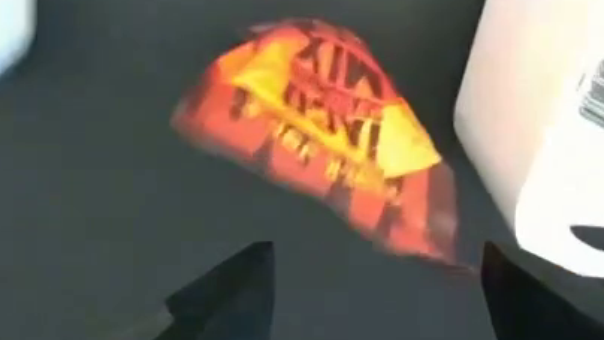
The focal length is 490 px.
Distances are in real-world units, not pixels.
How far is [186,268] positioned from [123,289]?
0.033 meters

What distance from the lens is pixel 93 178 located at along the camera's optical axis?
0.702 feet

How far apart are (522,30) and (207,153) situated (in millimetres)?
133

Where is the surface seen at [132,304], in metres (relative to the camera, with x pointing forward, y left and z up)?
(0.243, 0.084, -0.067)

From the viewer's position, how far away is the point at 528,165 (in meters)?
0.139

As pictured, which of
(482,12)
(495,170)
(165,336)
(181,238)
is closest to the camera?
(165,336)

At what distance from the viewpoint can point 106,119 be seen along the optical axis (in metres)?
0.203

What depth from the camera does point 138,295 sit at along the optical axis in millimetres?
241

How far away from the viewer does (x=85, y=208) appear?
0.720 feet

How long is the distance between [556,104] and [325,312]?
16.6 cm

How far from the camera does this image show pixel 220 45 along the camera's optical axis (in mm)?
194

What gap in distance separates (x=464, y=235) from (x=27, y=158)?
0.668 ft

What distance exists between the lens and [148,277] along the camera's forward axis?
238 millimetres

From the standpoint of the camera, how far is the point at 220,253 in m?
0.235

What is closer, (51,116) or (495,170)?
(495,170)

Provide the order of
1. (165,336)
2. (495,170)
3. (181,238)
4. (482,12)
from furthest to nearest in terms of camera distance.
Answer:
(181,238) > (482,12) > (495,170) > (165,336)

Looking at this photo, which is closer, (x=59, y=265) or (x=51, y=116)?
(x=51, y=116)

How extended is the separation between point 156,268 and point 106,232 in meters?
0.029

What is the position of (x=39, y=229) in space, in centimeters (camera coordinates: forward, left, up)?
(22.2, 11.7, -2.7)

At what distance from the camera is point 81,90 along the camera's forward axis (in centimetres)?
19.8

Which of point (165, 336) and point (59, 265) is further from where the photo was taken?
point (59, 265)

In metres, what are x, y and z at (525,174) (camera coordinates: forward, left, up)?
(0.140, -0.067, -0.001)

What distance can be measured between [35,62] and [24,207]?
6.6cm
